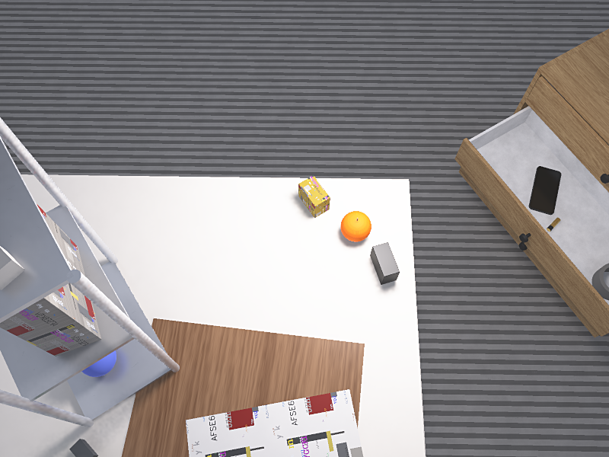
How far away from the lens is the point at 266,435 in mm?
1039

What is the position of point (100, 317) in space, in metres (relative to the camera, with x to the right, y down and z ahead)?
(-0.296, 0.130, 0.856)

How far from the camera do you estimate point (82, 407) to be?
105.1cm

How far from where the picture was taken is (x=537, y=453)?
190.0 centimetres

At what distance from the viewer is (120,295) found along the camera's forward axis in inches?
44.63

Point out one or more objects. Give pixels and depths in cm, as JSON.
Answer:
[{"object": "box", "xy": [314, 196], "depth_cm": 116.6}]

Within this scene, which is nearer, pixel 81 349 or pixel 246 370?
pixel 81 349

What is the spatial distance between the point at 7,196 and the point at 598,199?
1660 millimetres

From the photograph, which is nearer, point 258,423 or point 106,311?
point 106,311

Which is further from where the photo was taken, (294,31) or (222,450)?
(294,31)

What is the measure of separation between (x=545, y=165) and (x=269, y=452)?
1.295 metres

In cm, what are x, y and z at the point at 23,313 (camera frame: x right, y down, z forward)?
(-32.0, 9.7, 67.4)

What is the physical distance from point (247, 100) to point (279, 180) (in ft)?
4.262

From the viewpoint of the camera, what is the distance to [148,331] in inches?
43.51

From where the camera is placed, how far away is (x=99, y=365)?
3.359 ft

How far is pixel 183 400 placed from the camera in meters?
1.063

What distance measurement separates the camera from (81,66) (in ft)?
8.300

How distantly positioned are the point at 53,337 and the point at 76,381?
0.341 meters
